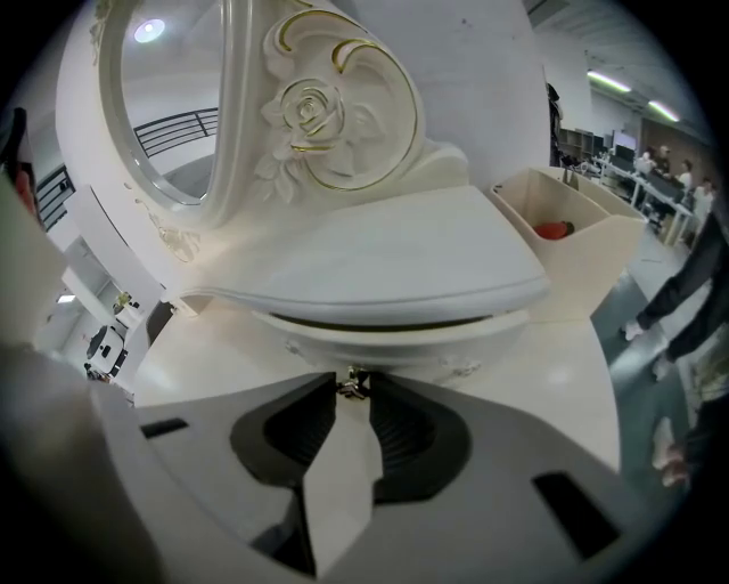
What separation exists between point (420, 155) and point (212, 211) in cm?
30.2

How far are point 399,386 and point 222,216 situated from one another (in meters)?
0.32

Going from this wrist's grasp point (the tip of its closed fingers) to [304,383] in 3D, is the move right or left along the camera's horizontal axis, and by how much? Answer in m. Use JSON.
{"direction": "left", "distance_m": 0.024}

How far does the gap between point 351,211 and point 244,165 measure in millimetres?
146

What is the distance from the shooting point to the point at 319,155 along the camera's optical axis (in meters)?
0.13

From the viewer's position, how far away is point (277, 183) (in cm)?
17.0

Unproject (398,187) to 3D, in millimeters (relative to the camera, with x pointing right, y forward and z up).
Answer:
(34, 145, 97)

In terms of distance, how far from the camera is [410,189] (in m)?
0.14

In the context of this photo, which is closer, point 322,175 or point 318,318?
point 318,318

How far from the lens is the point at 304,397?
0.07m

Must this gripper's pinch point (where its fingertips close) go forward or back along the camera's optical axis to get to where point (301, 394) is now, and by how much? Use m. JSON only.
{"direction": "back", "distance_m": 0.032}

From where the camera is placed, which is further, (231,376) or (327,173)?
(231,376)

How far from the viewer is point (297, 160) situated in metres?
0.14

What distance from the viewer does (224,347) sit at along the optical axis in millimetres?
238

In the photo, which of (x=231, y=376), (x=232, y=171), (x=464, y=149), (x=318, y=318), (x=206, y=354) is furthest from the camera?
(x=206, y=354)

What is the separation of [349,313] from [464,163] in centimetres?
15.8

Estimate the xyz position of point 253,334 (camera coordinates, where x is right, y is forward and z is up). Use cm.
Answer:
(-16.6, 23.5, -6.6)

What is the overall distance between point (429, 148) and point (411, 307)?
5.65 inches

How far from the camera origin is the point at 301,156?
0.14m

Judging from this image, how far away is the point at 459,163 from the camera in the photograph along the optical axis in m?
0.12

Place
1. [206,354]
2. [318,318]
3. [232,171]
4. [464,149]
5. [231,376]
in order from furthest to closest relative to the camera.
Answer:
[206,354]
[231,376]
[232,171]
[464,149]
[318,318]

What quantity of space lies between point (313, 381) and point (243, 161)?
237mm

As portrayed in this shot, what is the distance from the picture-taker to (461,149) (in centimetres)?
12.2

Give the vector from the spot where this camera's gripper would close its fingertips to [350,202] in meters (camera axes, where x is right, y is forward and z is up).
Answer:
(-0.005, 0.061, 0.146)

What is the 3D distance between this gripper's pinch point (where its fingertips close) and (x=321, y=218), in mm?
154

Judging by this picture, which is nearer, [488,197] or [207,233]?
[488,197]

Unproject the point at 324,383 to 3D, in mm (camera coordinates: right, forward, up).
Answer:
(-21, 90, -52)
